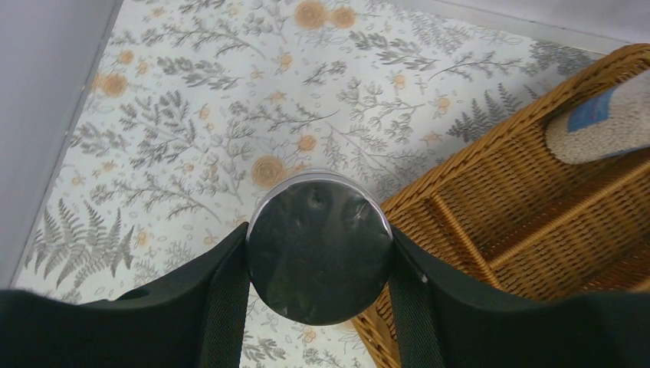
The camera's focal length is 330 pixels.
camera-to-spot at pixel (40,83) minus camera-to-held shaker @ (318,230)?
[A] 27 centimeters
[B] 15 centimeters

A

Please tell me the depth of the spot at pixel (524,262) as seen from the camera.
[A] 17 centimeters
[B] 73 centimeters
[C] 35 centimeters

C

Distance from the held shaker @ (318,230) to the spot at pixel (524,262)?
[A] 17 centimeters
[B] 5 centimeters
[C] 32 centimeters
[D] 9 centimeters

C

I'd like the distance from the camera to the spot at pixel (98,17).
[A] 65 centimeters
[B] 43 centimeters
[C] 99 centimeters
[D] 150 centimeters

B

In this picture, how far from the camera is the spot at pixel (238,153)?
[A] 39 centimeters
[B] 57 centimeters

A

The spot at pixel (188,62) to the spot at pixel (238,153), how far?
[A] 8 centimeters
[B] 13 centimeters

B

depth from camera for the spot at pixel (495,53)
[A] 39 centimeters
[B] 71 centimeters
[C] 130 centimeters
[D] 21 centimeters

A

what is distance of the spot at pixel (188,62) to the camera
[A] 40 centimeters
[B] 19 centimeters

A

